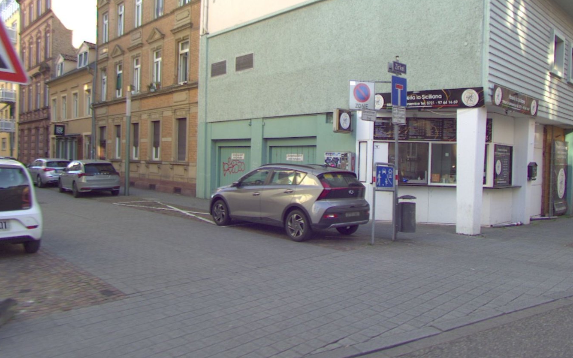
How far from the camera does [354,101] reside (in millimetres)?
8601

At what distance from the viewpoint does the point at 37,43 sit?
3722 millimetres

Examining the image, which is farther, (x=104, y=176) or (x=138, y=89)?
(x=138, y=89)

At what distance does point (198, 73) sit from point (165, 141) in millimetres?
3874

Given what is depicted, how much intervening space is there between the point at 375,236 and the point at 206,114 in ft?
33.2

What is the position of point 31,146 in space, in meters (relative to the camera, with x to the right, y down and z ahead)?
(-22.02, -2.68, 35.92)

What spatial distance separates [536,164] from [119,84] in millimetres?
20576

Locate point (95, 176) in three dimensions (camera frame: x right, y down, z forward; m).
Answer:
(-7.56, -0.09, 16.61)

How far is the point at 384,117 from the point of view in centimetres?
1156

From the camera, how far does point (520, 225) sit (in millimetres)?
11441

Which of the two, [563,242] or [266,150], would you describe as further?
[266,150]

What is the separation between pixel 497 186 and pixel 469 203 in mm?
2103

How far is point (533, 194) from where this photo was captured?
13436mm

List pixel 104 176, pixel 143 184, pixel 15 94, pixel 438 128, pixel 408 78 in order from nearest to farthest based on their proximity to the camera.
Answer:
pixel 408 78 < pixel 438 128 < pixel 104 176 < pixel 143 184 < pixel 15 94

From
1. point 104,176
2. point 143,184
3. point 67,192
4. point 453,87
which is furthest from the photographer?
point 143,184

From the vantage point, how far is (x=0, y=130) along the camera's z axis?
1568 inches

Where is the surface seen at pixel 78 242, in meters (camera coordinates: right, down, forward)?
(-3.82, 1.11, 7.72)

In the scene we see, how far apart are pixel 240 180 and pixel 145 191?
436 inches

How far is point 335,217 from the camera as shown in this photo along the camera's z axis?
809 cm

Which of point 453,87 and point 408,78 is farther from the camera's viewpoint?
point 453,87

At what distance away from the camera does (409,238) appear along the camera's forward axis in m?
9.02

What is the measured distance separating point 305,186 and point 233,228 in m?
2.26

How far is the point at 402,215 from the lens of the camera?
890 cm
